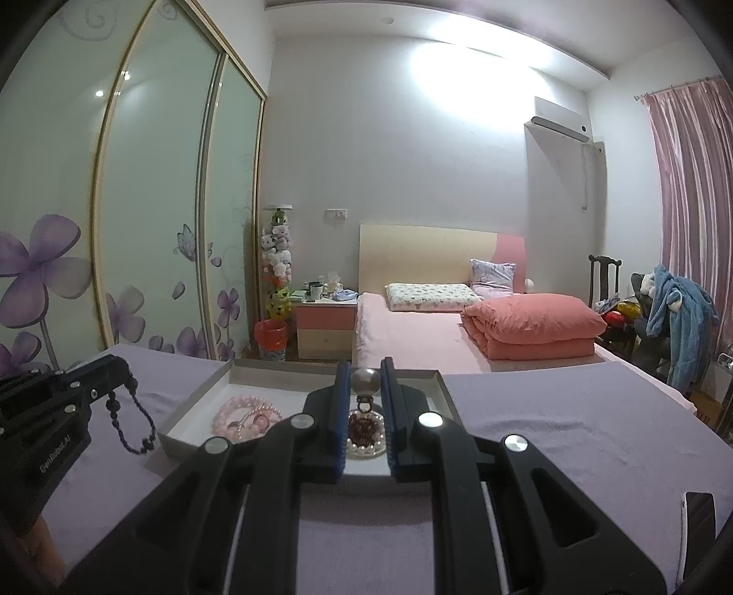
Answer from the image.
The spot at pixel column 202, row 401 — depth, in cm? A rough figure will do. 31 centimeters.
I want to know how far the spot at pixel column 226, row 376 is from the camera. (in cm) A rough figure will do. 39 centimeters.
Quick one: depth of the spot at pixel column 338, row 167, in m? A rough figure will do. 2.12 meters.
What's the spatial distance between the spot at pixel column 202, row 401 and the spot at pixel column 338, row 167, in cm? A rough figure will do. 218 centimeters.
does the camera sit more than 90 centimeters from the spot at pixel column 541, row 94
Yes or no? Yes.
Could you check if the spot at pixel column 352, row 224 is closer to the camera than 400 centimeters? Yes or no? Yes.
